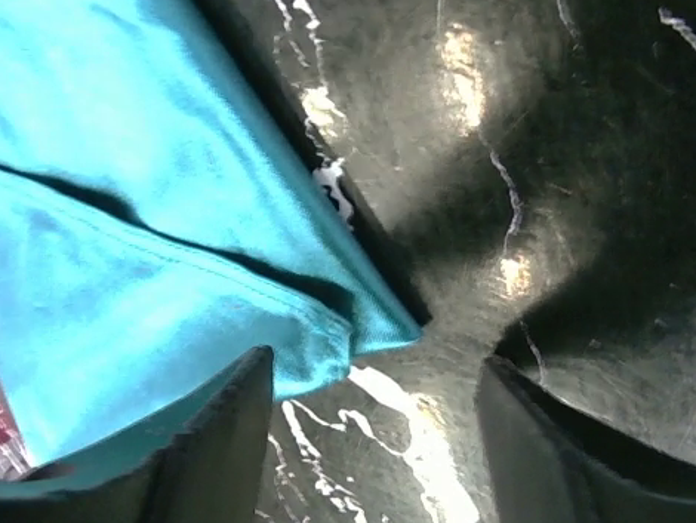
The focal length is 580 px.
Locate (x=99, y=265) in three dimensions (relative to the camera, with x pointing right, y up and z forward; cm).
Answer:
(-8.0, -0.2, 19.2)

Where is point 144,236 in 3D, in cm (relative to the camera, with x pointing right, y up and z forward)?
(-6.0, 0.7, 17.5)

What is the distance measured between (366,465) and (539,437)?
122mm

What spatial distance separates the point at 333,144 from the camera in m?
0.141

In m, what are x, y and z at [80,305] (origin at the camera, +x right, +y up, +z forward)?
(-0.092, -0.015, 0.202)

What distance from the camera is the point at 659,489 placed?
6.1 cm

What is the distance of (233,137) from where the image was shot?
141 mm

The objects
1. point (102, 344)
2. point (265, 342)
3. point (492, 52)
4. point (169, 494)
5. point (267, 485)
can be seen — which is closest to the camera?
point (169, 494)

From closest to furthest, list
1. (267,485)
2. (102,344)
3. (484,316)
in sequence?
(484,316) → (102,344) → (267,485)

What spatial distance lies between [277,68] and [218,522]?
0.099 metres

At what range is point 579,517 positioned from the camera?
69 mm

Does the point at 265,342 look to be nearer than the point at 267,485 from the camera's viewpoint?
Yes

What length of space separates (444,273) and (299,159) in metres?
0.046

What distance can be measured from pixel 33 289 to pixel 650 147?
0.673ft

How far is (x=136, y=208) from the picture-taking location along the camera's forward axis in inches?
6.83

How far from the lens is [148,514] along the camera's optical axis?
0.230 feet

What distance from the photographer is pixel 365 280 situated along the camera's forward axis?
0.146 m

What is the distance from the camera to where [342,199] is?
5.81 inches

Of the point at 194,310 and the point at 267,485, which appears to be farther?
the point at 267,485

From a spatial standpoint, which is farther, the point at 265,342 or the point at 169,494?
the point at 265,342

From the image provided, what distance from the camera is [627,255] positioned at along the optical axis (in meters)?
0.115

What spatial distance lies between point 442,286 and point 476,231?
19 millimetres

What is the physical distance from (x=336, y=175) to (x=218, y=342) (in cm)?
6.6
